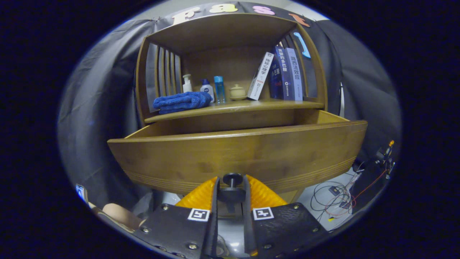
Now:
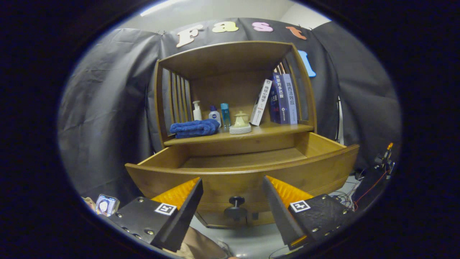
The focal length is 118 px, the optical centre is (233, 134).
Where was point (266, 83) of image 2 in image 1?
[266, 56]
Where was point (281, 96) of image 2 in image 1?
[284, 70]
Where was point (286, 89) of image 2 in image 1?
[291, 63]
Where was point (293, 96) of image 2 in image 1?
[298, 71]
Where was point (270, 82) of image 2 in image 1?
[271, 55]
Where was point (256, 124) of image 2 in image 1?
[255, 98]
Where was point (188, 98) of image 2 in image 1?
[178, 73]
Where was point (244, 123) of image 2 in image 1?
[240, 97]
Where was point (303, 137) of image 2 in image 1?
[310, 116]
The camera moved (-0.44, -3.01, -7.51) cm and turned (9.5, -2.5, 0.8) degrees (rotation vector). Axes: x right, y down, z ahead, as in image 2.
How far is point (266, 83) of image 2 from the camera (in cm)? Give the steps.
In image 1: (266, 56)
Lens distortion: too large to triangulate
Depth ≈ 47.9 cm
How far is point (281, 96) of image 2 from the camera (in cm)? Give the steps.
In image 1: (284, 70)
Lens distortion: too large to triangulate
Depth ≈ 45.2 cm
